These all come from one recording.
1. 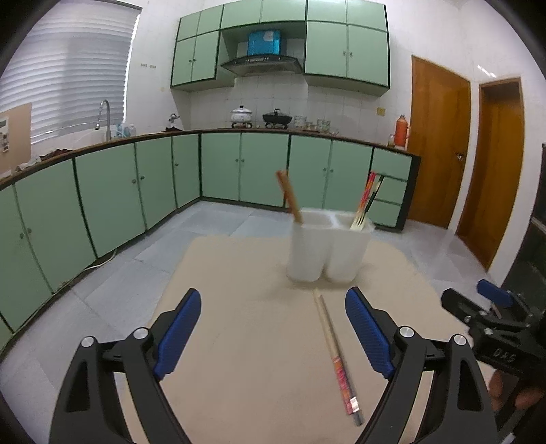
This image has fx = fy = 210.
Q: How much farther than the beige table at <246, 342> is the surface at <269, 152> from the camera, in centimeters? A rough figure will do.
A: 153
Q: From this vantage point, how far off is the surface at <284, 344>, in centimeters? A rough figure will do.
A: 27
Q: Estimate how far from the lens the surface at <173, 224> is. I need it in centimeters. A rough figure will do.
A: 166
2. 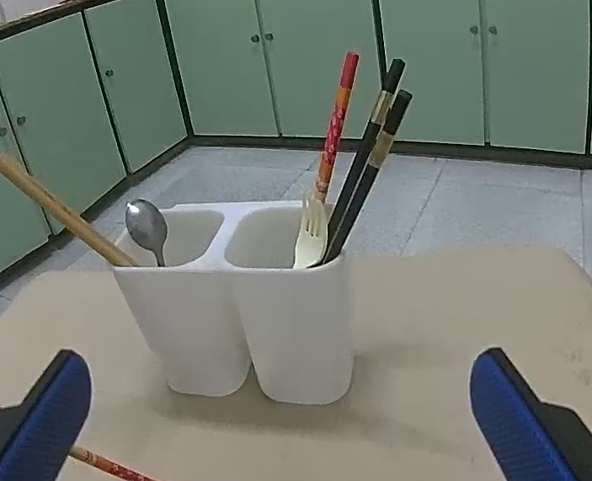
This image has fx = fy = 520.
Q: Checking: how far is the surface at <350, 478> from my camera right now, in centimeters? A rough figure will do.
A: 29
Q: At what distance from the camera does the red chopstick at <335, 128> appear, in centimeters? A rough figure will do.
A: 32
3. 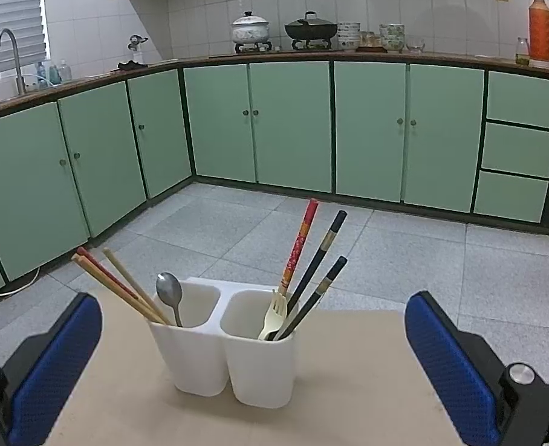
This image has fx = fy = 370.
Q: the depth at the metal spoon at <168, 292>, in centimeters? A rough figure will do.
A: 38
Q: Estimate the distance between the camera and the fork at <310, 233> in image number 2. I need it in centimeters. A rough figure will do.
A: 33
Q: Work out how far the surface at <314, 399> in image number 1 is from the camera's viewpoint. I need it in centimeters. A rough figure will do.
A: 19
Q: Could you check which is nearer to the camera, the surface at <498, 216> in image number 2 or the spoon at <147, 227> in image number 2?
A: spoon at <147, 227> in image number 2
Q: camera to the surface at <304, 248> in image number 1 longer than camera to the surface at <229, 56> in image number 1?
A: No.
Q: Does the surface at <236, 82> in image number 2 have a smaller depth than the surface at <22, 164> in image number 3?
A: No.
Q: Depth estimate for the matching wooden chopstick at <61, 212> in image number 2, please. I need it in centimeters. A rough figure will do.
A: 28
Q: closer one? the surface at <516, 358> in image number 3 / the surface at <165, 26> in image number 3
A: surface at <516, 358> in image number 3
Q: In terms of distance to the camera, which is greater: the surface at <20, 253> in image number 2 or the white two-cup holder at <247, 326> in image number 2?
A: surface at <20, 253> in image number 2
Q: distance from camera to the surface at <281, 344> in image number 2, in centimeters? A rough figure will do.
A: 32
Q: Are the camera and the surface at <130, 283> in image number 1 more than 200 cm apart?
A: No.
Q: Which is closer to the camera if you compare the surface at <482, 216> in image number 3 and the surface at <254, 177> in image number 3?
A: surface at <482, 216> in image number 3
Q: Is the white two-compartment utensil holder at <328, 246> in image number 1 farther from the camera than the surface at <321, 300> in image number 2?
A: Yes.
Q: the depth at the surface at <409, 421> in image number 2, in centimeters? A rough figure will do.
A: 32
